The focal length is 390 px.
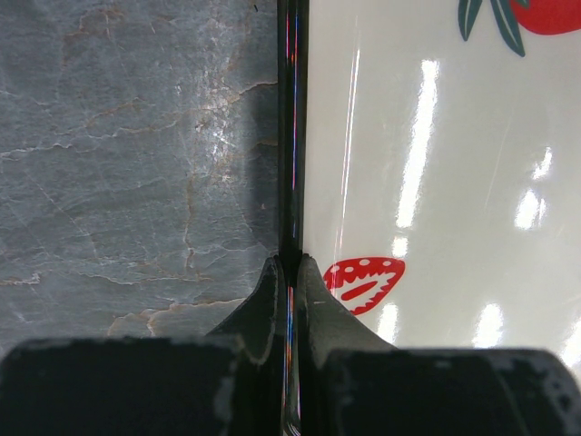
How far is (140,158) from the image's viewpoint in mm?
142

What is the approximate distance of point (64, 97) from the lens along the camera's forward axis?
0.132 m

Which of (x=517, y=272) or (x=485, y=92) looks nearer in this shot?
(x=485, y=92)

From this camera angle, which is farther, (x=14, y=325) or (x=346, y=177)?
(x=14, y=325)

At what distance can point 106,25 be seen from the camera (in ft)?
0.399

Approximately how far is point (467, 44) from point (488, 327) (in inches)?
4.89

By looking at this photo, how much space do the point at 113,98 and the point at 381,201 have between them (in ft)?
0.328

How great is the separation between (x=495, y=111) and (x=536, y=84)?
0.048 feet

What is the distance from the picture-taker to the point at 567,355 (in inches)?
7.32

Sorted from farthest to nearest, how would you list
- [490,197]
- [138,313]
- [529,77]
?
[138,313], [490,197], [529,77]

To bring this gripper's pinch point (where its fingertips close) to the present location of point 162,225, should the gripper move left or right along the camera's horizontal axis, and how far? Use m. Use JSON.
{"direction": "left", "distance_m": 0.052}

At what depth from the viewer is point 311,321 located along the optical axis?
8.8 centimetres

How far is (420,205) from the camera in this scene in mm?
148

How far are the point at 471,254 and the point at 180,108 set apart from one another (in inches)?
4.93

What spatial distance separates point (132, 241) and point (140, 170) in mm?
32

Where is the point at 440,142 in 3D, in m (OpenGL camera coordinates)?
(0.053, 0.026, -0.136)

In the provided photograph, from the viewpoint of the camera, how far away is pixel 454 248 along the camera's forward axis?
0.157 meters

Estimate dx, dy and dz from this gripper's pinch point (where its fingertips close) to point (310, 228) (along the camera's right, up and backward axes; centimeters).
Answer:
(0.6, 1.5, -0.4)

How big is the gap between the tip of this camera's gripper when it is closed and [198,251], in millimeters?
41

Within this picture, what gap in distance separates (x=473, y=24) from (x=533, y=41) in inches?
0.80

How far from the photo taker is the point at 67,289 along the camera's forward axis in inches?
6.75

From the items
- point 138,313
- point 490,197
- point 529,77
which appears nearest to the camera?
point 529,77

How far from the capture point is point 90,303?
0.176 meters

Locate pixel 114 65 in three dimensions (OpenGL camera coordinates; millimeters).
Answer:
(-56, 49, -127)

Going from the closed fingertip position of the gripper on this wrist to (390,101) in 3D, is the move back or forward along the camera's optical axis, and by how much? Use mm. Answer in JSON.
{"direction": "back", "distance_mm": 20}

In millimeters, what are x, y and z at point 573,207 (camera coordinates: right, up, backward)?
(109, 4, -148)

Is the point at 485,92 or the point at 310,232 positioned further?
the point at 310,232
